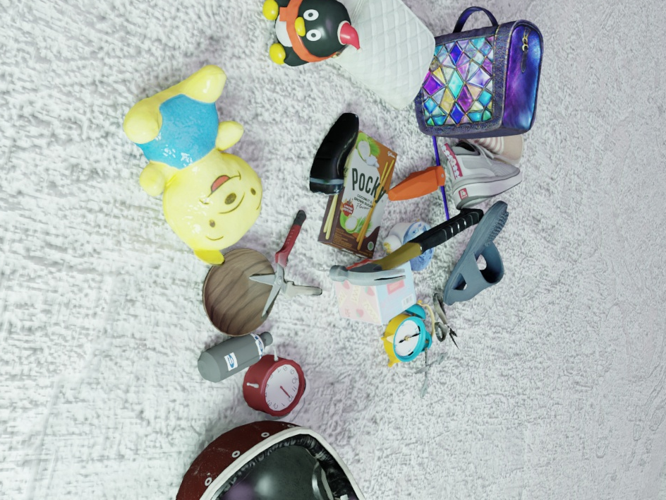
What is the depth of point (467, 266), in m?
1.176
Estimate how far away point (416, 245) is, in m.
1.060
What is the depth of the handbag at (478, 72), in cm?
113.2
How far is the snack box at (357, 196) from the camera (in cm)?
105.6
